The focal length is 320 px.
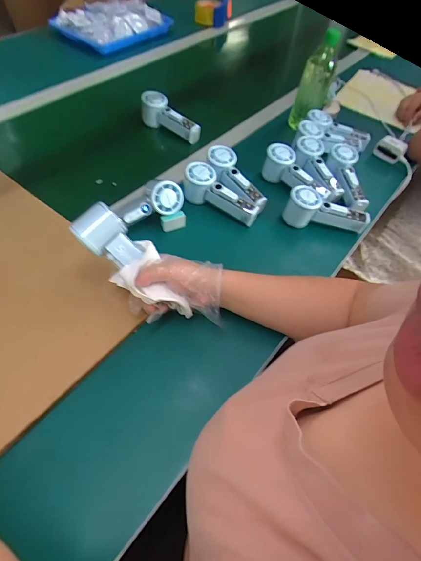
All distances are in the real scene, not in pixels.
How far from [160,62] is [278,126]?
49.9 centimetres

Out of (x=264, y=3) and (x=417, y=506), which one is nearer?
(x=417, y=506)

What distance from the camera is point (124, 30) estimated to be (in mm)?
1053

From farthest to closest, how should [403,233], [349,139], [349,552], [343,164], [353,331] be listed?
[403,233] > [349,139] > [343,164] > [353,331] > [349,552]

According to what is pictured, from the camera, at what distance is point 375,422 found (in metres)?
0.211

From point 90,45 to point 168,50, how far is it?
23.3cm

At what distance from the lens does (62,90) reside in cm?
91.0

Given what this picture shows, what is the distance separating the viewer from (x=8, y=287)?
0.490 metres

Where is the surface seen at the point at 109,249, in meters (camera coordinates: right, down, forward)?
(-0.136, -0.042, 0.434)

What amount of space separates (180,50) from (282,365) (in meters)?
1.113

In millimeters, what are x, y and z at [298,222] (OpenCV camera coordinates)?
(163, -109, 603)

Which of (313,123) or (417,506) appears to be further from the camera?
(313,123)

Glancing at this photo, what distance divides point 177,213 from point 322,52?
49.0cm

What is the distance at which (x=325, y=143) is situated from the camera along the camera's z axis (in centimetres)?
71.6

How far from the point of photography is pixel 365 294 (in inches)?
17.01

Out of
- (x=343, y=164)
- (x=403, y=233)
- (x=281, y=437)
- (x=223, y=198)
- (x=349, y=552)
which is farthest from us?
(x=403, y=233)

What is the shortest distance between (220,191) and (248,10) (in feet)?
3.925

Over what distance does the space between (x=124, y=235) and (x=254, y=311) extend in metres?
0.211

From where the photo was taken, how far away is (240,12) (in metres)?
1.234

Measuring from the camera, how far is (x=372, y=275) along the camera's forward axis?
0.954m

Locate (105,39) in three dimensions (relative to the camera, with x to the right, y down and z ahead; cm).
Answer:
(-30.3, -69.9, 93.7)

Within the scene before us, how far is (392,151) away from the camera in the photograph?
75.2 cm
